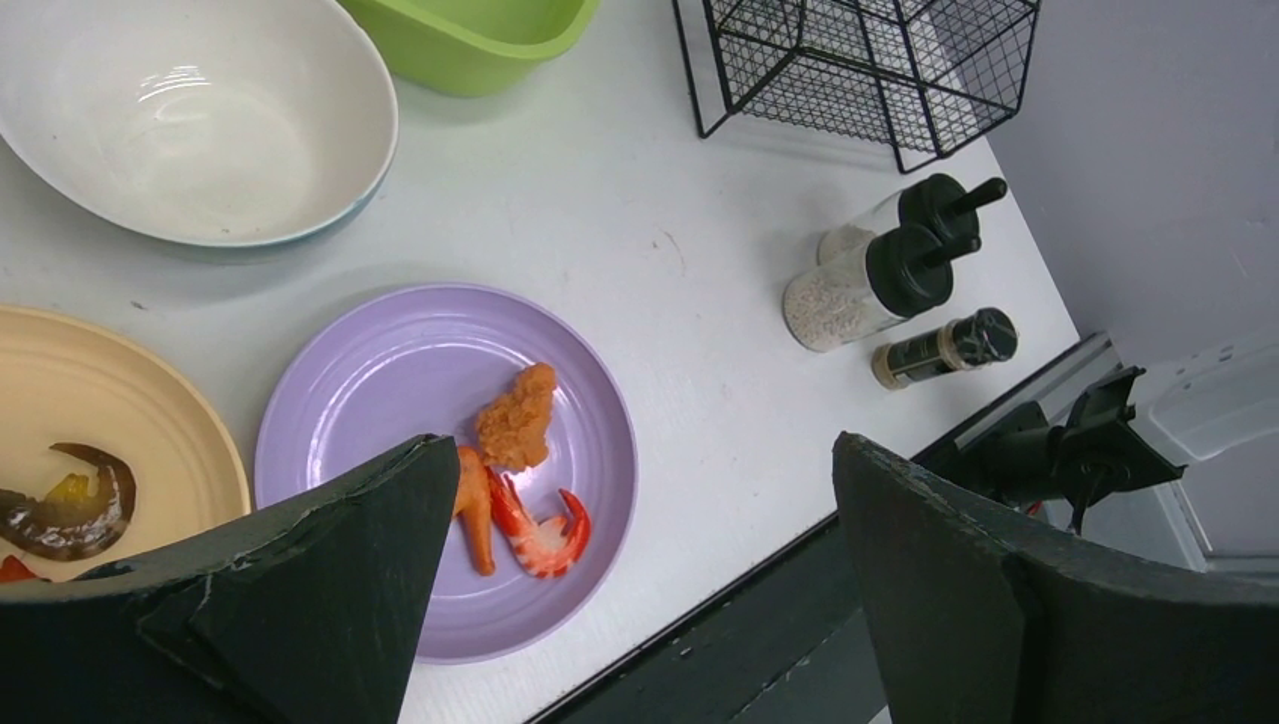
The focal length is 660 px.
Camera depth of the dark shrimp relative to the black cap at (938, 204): closer.
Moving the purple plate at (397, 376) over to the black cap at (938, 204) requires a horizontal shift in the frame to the right.
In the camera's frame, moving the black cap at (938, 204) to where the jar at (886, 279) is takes 1.8 inches left, 2.2 inches down and 0.9 inches back.
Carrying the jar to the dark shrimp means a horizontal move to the left in the frame.
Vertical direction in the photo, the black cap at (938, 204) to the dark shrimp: down.
